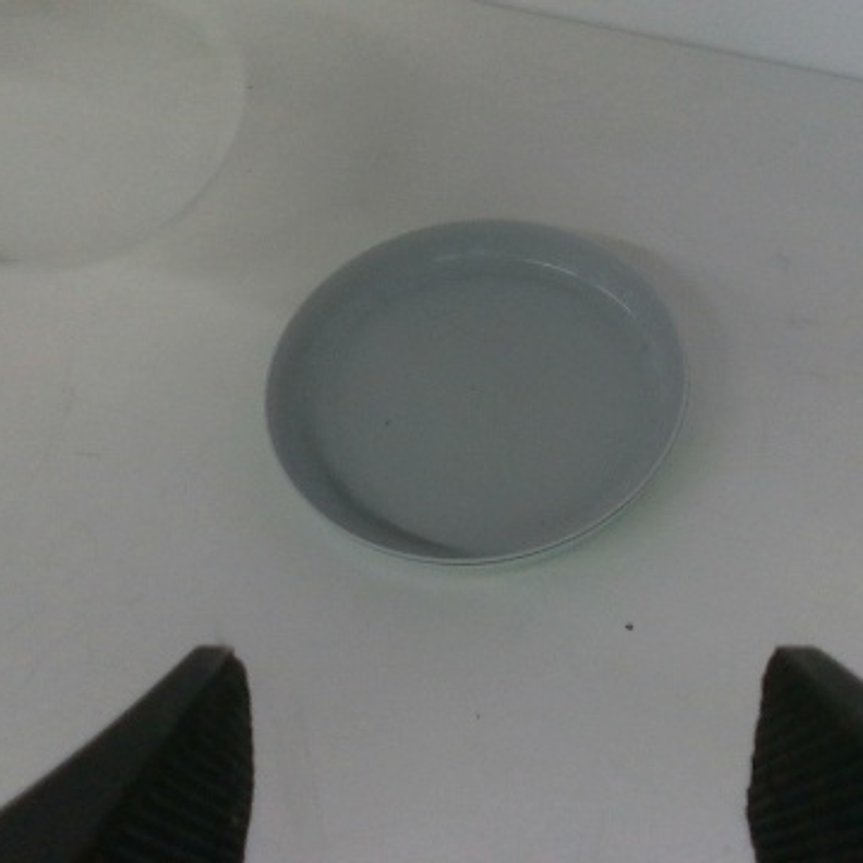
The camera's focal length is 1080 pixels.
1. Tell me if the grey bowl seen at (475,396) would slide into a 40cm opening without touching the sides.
yes
